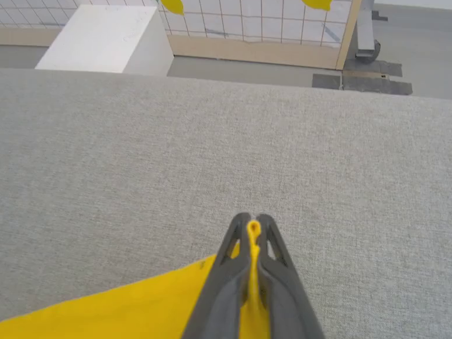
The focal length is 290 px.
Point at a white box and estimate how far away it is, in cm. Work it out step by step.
Pixel: (108, 38)
Edges: (57, 35), (168, 42)
Apparent span = √((168 - 57)² + (42 - 35)²) = 111 px
Real span ≈ 26.3 cm
Distance = focal length · real span / apparent span = 290 · 26.3 / 111 = 68.7 cm
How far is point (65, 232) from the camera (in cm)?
21.0
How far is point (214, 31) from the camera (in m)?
0.724
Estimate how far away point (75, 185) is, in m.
0.229
